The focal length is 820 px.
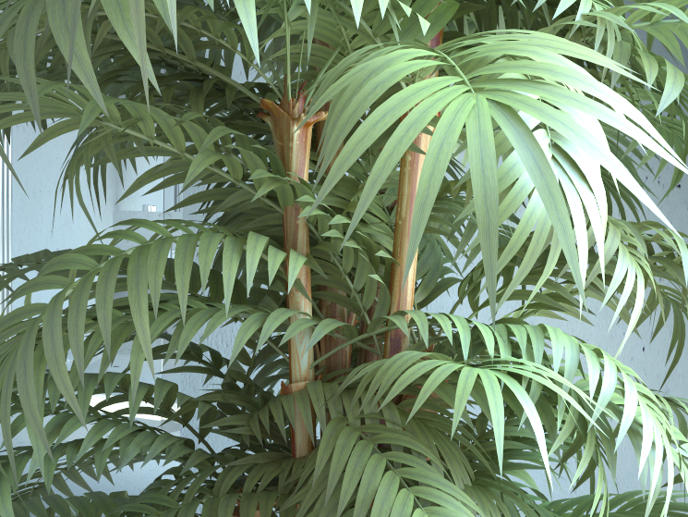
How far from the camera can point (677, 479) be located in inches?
30.8

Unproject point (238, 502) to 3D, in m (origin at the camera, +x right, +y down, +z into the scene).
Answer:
(-0.11, 0.26, 0.86)

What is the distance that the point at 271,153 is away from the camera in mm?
701

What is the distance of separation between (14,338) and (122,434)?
0.14m

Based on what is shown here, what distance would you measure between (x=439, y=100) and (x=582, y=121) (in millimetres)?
187

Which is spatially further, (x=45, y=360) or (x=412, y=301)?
(x=412, y=301)

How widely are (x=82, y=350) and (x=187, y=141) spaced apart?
24cm

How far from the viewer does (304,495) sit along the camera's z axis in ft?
2.22

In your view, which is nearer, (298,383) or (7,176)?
(298,383)

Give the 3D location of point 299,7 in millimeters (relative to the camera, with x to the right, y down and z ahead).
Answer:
(-36, -205, 677)

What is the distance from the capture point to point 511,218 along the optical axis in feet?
3.23

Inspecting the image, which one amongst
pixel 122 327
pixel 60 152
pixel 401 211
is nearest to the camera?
pixel 122 327

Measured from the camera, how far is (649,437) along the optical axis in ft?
1.94

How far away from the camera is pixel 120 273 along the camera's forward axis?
2.65 ft

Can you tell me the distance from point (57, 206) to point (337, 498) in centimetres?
143

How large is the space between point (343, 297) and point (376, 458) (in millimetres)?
194

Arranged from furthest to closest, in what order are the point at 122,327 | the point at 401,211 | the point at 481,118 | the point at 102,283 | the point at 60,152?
1. the point at 60,152
2. the point at 401,211
3. the point at 122,327
4. the point at 102,283
5. the point at 481,118

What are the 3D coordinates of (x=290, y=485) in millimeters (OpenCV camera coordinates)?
(-46, 196, 712)

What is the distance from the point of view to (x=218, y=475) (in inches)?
33.1

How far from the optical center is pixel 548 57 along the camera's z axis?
0.38 meters

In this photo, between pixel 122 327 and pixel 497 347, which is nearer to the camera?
pixel 122 327

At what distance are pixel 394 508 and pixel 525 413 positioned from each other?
125mm

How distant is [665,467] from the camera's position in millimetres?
1877
